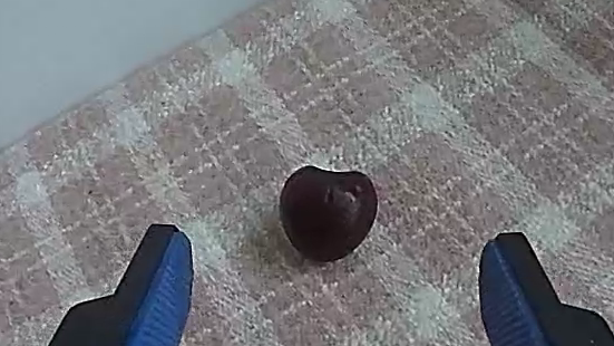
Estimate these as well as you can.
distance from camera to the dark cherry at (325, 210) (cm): 16.1
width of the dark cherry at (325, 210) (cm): 2.3
